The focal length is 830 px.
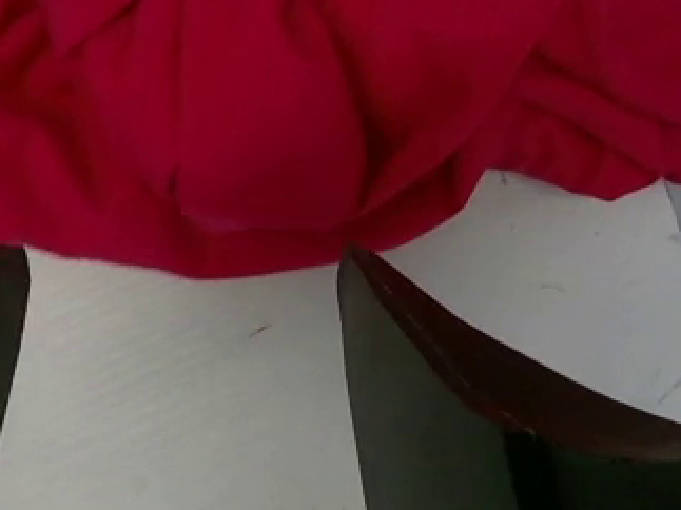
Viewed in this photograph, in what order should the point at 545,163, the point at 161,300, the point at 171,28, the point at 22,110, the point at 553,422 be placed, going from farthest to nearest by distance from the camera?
the point at 161,300, the point at 545,163, the point at 22,110, the point at 171,28, the point at 553,422

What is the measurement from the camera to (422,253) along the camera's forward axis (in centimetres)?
32.2

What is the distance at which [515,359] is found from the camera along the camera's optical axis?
10.1 centimetres

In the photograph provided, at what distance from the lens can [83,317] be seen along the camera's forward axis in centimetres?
31.2

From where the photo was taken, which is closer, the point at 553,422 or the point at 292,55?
the point at 553,422

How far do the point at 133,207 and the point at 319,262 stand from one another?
0.07 m

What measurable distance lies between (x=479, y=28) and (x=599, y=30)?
3.5cm

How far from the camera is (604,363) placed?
0.34 metres

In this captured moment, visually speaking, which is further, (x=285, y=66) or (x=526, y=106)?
(x=526, y=106)

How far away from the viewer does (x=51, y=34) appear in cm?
23.4

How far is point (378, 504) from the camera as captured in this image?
0.12m

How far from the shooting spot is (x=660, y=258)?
0.34 meters

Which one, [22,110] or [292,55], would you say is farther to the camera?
[22,110]

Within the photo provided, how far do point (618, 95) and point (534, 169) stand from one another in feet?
0.12

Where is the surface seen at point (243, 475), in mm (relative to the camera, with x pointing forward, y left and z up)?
(338, 40, -88)

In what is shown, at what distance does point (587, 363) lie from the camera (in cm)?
34.3

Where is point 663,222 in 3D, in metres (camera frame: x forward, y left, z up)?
(0.331, -0.120, 0.013)

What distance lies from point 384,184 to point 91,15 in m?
0.10

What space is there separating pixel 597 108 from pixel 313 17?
0.304 ft

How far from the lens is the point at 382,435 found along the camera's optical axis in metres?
0.12

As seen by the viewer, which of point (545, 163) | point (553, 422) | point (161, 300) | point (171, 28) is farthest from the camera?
point (161, 300)

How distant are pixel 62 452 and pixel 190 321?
76 millimetres

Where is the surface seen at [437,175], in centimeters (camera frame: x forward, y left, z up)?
(27.4, -3.1, 2.6)
